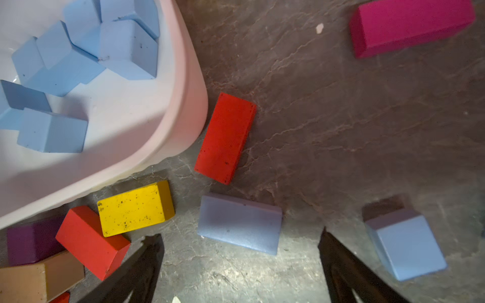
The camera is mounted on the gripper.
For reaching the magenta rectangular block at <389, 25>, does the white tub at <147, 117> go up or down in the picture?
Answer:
up
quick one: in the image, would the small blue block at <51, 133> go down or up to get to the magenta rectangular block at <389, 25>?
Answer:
up
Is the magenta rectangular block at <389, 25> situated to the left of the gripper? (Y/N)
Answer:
N
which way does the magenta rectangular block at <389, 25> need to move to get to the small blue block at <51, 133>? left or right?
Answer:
left
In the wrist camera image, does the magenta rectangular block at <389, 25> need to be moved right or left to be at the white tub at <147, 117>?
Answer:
left
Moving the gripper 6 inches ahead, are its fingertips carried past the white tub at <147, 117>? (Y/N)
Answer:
Y
